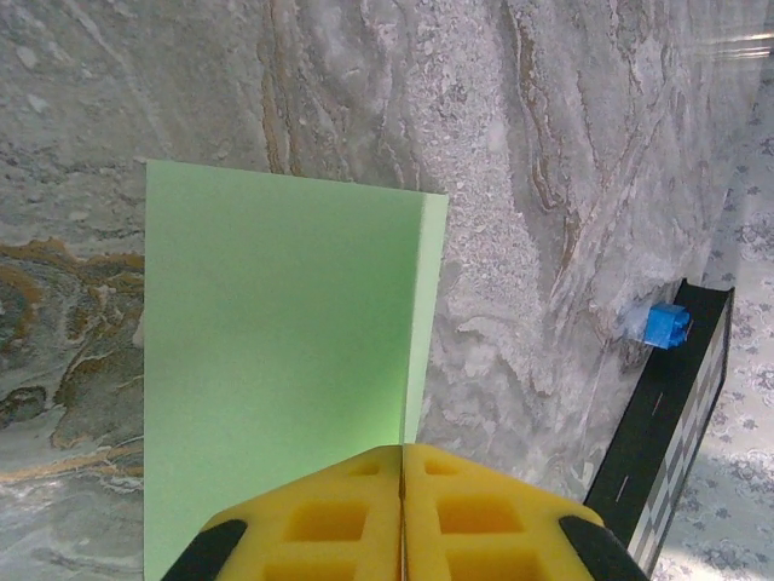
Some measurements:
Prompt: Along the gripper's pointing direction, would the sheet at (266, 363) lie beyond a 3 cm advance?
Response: no

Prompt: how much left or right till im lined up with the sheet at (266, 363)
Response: 2.7 cm left

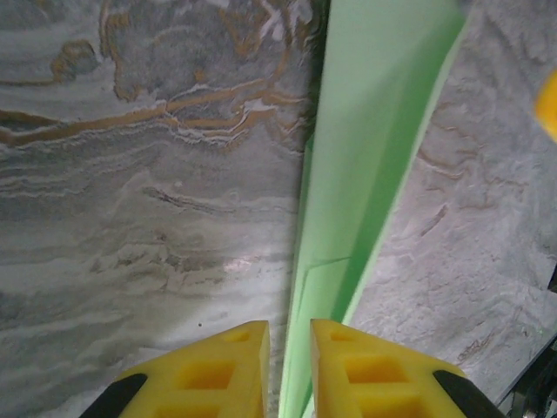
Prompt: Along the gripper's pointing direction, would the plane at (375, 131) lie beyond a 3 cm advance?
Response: yes

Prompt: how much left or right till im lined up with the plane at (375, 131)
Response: 3.3 cm right

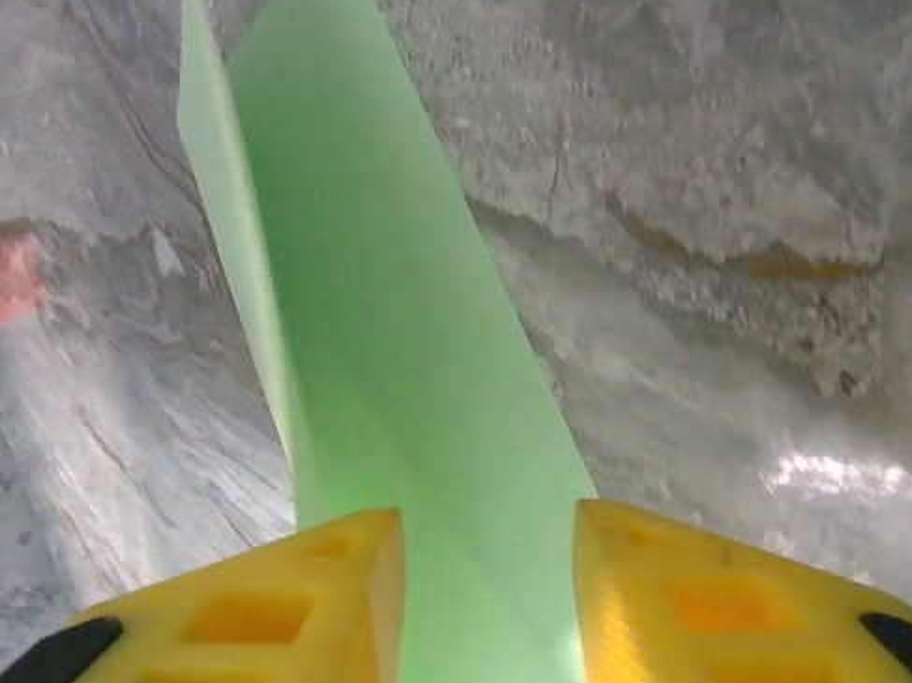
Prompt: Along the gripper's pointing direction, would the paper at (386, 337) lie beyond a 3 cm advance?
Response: yes

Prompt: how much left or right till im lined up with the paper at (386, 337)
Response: 2.2 cm left

